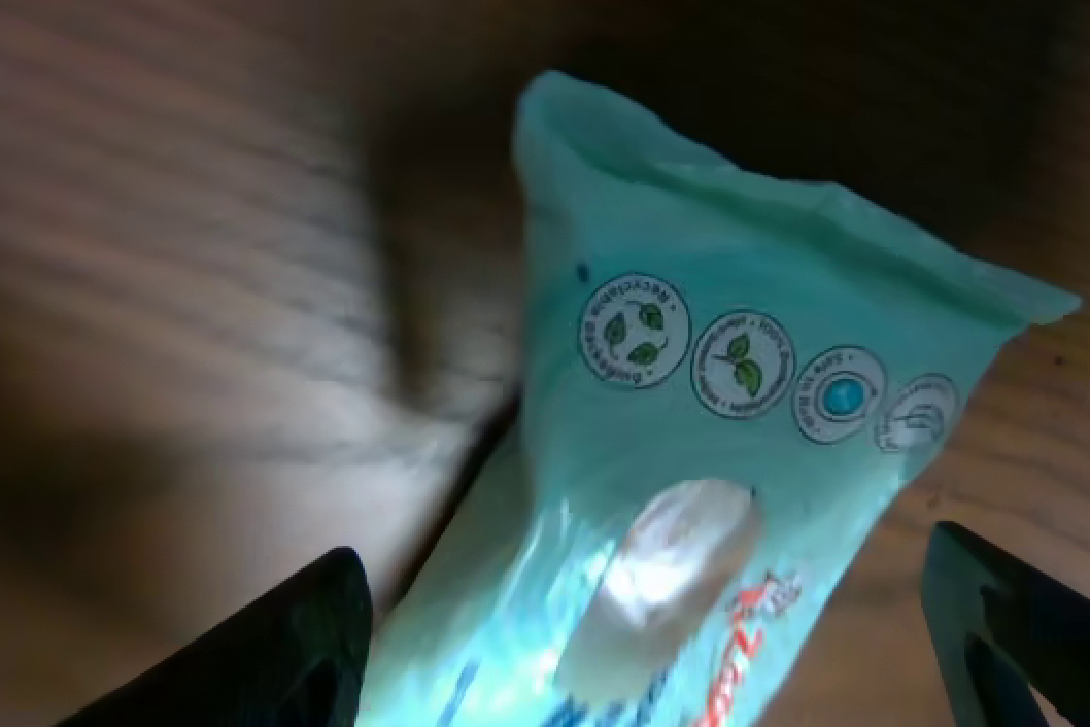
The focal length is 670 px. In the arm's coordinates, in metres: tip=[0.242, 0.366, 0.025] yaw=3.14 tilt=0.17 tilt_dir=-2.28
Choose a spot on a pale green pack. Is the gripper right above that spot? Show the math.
Pale green pack: pixel (759, 377)
Spot straight below the gripper: (625, 585)
Gap right in the image ≈ 0.018 m
Gap up in the image ≈ 0.031 m
Image right, in the arm's axes = (cos(yaw), sin(yaw)) = (cos(3.14), sin(3.14)) = (-1.000, 0.002)
Image up, in the arm's axes = (-sin(yaw), cos(yaw)) = (-0.002, -1.000)
Move = gap right × image right + gap up × image up = 0.018 × (-1.000, 0.002) + 0.031 × (-0.002, -1.000) = (-0.018, -0.031) m
New position = tip + move = (0.242, 0.366) + (-0.018, -0.031) = (0.224, 0.335) m
Distance to move = √((-0.018)² + (-0.031)²) = 0.036 m
Lined up (within 0.02 m)? 0.036 ≥ 0.02, so no
